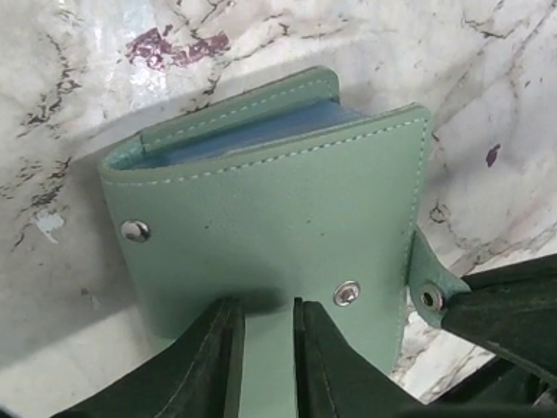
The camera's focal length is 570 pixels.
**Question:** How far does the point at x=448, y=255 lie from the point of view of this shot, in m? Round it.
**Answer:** 0.24m.

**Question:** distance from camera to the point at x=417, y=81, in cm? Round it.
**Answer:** 18cm.

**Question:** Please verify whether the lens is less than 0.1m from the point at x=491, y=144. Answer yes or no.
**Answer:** No.

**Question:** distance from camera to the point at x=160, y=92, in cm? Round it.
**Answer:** 14cm.

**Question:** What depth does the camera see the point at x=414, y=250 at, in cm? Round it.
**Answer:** 17cm.

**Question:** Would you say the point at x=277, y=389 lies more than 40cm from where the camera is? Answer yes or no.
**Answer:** No.

